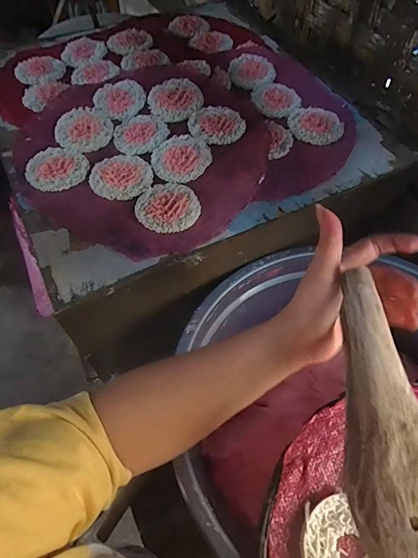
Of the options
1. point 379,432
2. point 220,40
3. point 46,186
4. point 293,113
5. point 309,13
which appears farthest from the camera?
point 309,13

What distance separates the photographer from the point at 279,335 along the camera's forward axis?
30.2cm

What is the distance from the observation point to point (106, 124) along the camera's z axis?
21.57 inches

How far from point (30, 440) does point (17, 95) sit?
53.9 centimetres

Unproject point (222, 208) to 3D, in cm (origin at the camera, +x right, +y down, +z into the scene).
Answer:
(1.7, -8.7, 46.6)

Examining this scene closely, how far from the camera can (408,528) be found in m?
0.217

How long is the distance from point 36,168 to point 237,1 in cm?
88.6

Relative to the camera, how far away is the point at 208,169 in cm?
50.4

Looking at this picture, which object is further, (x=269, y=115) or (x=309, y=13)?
(x=309, y=13)

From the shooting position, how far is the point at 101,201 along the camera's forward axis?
479 millimetres

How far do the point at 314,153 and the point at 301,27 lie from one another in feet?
1.717

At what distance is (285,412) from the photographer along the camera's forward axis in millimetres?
516

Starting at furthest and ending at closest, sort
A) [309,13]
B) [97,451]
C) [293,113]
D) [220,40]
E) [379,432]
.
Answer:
[309,13] → [220,40] → [293,113] → [97,451] → [379,432]

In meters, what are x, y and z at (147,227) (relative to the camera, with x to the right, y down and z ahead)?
(-0.074, -0.062, 0.455)

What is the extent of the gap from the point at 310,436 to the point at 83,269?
0.302 m

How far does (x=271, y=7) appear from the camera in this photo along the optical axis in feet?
3.078

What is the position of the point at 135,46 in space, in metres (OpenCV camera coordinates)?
(-0.127, -0.399, 0.648)

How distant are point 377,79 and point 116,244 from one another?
65.8 cm

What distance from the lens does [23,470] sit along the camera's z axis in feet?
0.777

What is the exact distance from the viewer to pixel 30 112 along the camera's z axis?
56.3cm

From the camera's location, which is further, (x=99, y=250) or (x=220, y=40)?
(x=220, y=40)

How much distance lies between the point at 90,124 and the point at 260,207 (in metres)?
0.281

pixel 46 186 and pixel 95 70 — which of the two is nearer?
pixel 46 186
